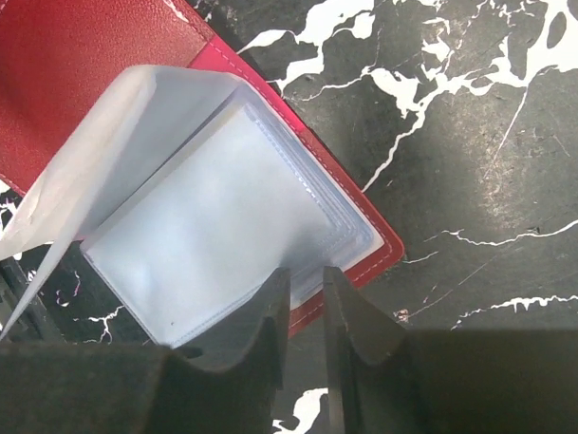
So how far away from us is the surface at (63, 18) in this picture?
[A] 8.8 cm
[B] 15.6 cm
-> B
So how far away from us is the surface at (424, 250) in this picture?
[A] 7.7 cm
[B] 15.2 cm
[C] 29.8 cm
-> B
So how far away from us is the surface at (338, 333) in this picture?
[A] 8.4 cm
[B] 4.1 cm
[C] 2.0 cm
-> A
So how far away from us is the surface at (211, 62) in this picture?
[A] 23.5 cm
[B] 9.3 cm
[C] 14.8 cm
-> C
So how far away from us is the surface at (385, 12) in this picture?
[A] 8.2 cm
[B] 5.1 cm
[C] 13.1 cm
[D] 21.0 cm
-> C
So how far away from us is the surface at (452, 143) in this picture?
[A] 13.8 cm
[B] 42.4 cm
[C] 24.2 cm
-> A
